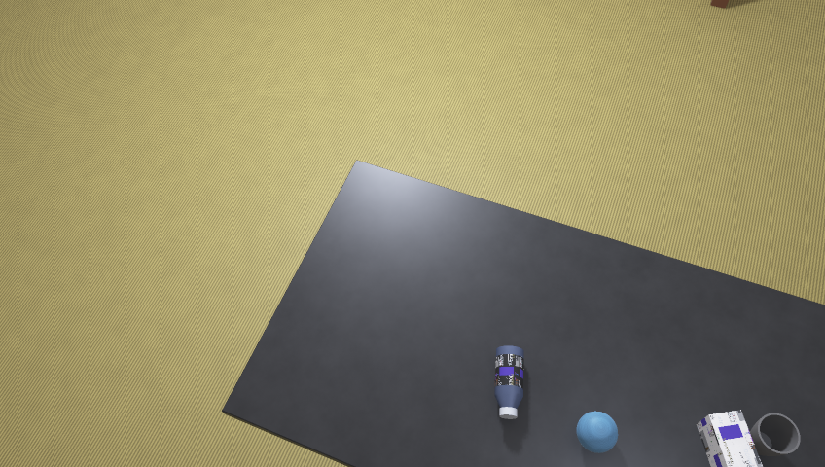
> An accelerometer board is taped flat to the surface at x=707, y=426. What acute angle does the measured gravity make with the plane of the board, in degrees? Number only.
1
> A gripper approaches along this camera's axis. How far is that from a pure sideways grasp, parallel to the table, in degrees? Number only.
61
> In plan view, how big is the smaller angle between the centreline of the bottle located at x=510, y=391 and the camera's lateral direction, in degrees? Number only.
84
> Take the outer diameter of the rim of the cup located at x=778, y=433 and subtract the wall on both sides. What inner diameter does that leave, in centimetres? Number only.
5.7
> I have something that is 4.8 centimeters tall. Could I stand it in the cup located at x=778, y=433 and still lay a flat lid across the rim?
yes
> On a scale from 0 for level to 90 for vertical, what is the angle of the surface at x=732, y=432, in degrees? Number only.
0
